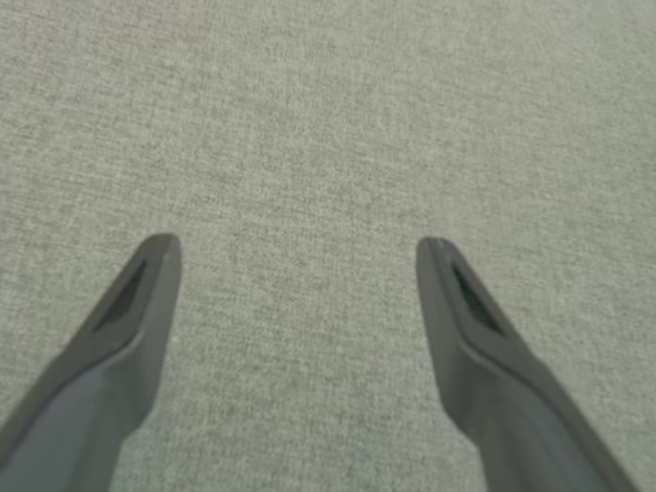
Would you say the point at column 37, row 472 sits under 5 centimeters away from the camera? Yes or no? no
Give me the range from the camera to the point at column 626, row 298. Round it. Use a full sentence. The depth at the point at column 626, row 298 is 19 centimeters.
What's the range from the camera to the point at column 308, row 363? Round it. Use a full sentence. The point at column 308, row 363 has a depth from the camera of 14 centimeters.
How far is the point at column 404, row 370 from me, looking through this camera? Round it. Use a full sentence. From the lens, the point at column 404, row 370 is about 15 centimeters away.
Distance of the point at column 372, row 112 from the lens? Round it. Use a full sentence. Judging by eye, the point at column 372, row 112 is 19 centimeters from the camera.
